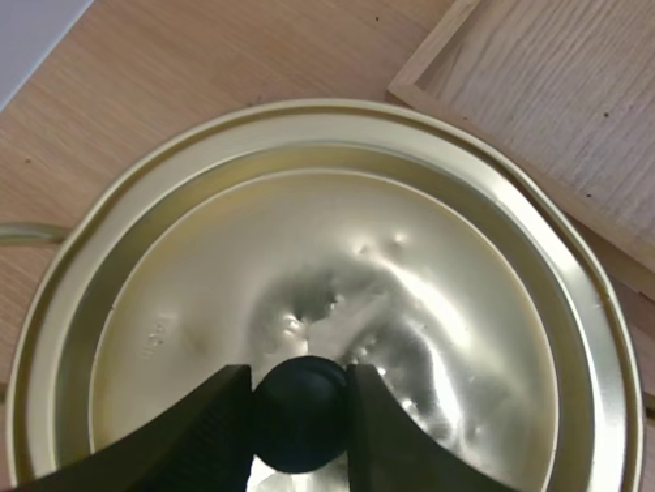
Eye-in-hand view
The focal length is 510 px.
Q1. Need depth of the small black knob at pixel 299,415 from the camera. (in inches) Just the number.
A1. 4.7

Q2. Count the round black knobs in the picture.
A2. There is one round black knob.

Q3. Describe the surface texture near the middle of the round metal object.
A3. The shiny metal surface is dented and uneven.

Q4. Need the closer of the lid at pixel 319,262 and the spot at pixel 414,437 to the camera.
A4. spot at pixel 414,437

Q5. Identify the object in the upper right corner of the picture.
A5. It is a light brown wooden tray or board with a raised edge.

